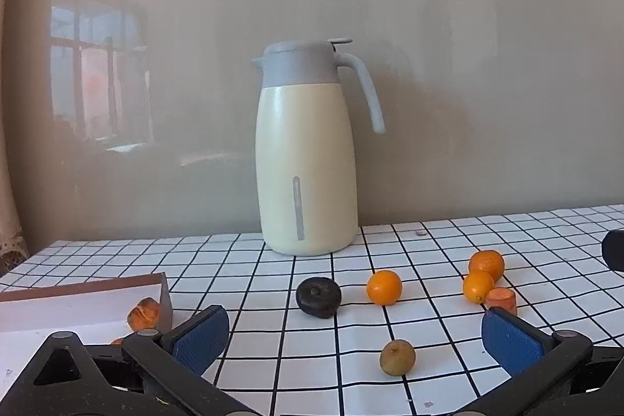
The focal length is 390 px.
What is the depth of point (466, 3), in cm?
54.6
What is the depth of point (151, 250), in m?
0.524
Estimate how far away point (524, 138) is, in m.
0.609
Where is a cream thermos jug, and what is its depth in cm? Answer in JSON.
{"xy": [305, 165], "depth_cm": 46.1}
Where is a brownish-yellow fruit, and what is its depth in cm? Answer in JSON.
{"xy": [398, 357], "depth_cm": 26.2}
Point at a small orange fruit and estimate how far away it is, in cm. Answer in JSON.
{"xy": [487, 261], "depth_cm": 38.5}
